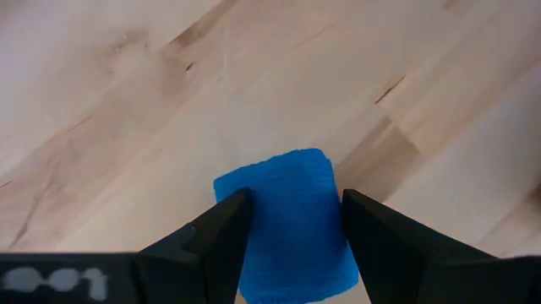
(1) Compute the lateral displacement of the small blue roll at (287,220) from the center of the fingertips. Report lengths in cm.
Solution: 0.4 to the left
